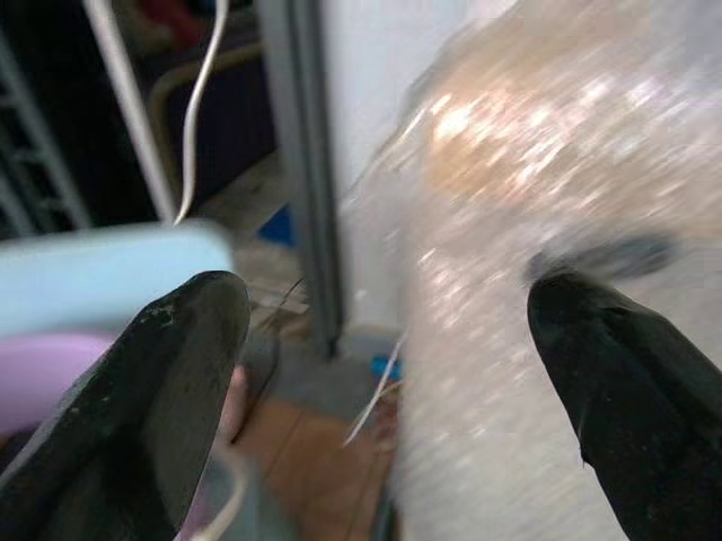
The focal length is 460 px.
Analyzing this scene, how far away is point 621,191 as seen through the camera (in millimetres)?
171

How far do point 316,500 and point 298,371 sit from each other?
293 millimetres

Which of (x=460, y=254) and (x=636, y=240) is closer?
(x=636, y=240)

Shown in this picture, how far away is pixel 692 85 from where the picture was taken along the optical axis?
154 millimetres

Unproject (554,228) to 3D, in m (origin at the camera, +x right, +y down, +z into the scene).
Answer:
(0.077, -0.017, 0.188)

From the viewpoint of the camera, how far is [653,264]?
0.573 ft

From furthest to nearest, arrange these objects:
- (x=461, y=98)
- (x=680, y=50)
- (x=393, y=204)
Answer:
(x=393, y=204)
(x=461, y=98)
(x=680, y=50)

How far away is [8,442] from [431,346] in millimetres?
442

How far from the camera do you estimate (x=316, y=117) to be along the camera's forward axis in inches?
31.83

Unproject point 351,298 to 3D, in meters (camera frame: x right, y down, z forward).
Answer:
(-0.032, 0.066, 1.054)

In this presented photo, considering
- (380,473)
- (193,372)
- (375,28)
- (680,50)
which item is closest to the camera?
(193,372)

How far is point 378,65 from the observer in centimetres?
75.4

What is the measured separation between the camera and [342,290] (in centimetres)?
104.5

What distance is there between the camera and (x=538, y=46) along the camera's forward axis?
17.9 centimetres

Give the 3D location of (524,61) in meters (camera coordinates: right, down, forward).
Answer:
(0.063, -0.082, 0.180)

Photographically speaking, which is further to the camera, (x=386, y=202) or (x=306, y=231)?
(x=306, y=231)

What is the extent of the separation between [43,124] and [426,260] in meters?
1.16

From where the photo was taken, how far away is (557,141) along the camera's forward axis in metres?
0.18

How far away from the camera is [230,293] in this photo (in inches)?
3.71

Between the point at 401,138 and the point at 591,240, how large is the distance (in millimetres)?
95

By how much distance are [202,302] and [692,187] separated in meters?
0.17

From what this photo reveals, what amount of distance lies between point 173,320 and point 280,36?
2.496 ft
